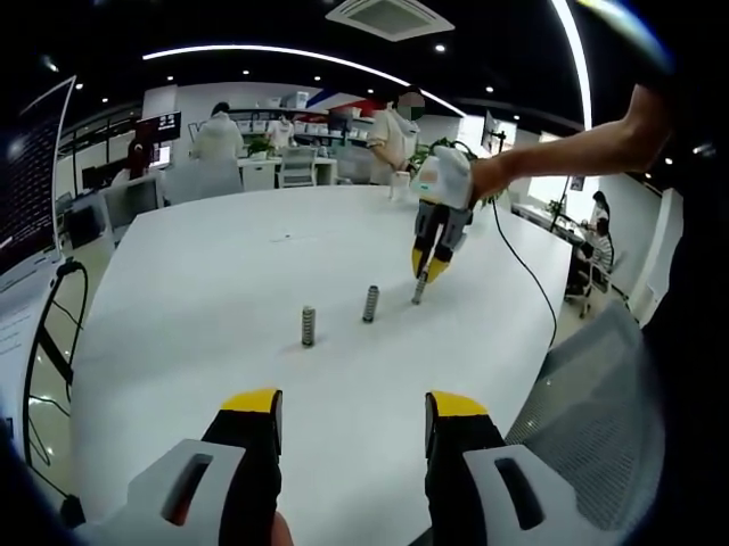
Query: Which is nearest the camera out of the point at (289,112) and the point at (383,151)?
Result: point at (383,151)
Query: If you stretched a string from the point at (396,350) straight to the point at (289,112), how long would it be? Use meters. Number only.
Result: 5.99
Query: The point at (269,284) and the point at (383,151): distance? Use meters. Number only.
Result: 1.37
Query: Quick check: how far is the point at (275,101) from the point at (512,113)? Use meters. Number only.
Result: 5.45
Query: So how far away from us is the point at (396,350) in this picture? Use meters. Number only.
Result: 0.31
Query: What distance separates the point at (269,284) from the camera? Use meters. Number only.
Result: 0.39
